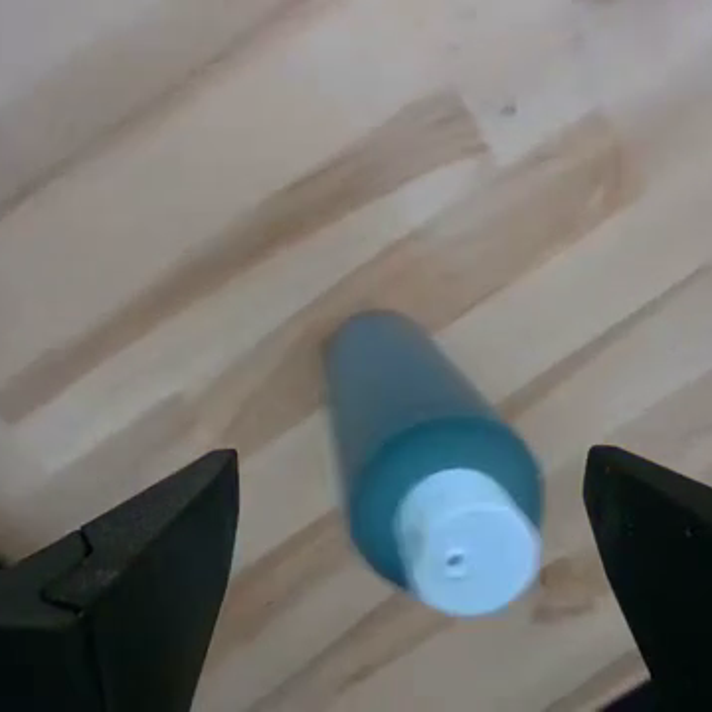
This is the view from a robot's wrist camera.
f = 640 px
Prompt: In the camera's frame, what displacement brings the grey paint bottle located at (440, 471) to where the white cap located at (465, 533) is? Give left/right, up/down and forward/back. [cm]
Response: 0 cm right; 1 cm down; 1 cm back

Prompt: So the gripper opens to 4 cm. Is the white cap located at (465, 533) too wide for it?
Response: Nope

